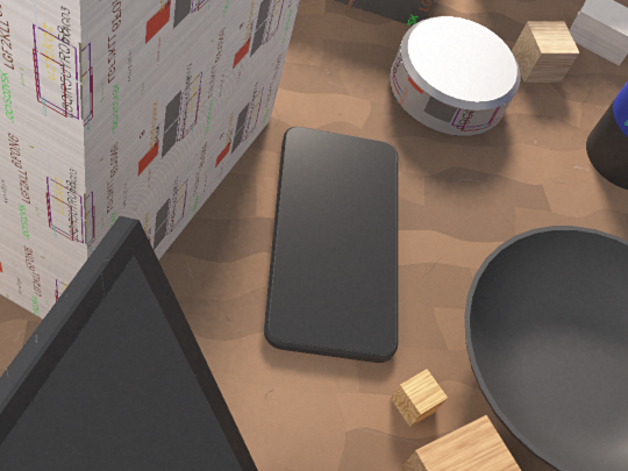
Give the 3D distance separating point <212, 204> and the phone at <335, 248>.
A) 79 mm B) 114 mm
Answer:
A)
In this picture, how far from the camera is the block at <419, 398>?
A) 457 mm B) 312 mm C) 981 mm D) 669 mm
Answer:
A)
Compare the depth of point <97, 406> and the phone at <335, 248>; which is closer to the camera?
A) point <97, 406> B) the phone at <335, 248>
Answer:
A)
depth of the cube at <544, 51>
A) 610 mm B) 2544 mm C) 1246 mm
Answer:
A)
